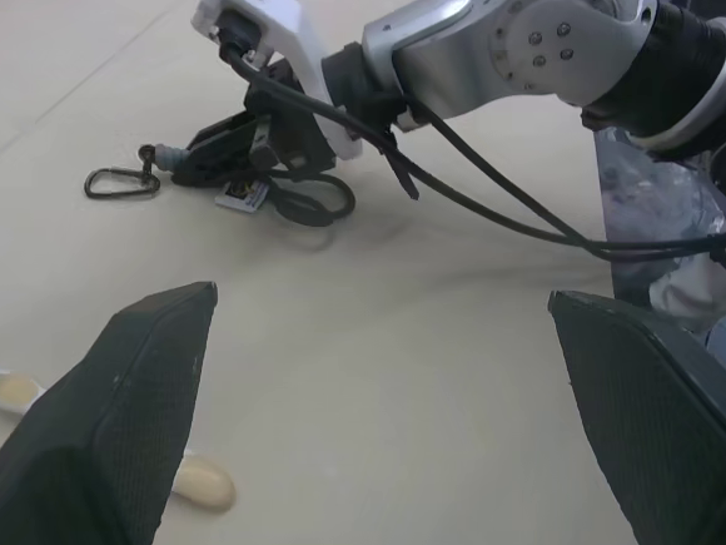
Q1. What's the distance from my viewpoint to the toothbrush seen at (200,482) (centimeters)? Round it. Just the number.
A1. 21

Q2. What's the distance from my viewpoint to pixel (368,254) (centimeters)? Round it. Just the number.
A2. 30

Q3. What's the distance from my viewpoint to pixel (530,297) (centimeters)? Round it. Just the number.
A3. 29

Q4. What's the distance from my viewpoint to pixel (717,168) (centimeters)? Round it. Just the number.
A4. 27

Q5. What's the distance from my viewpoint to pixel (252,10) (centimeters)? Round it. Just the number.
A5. 22

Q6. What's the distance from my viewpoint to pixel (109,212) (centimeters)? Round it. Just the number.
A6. 30

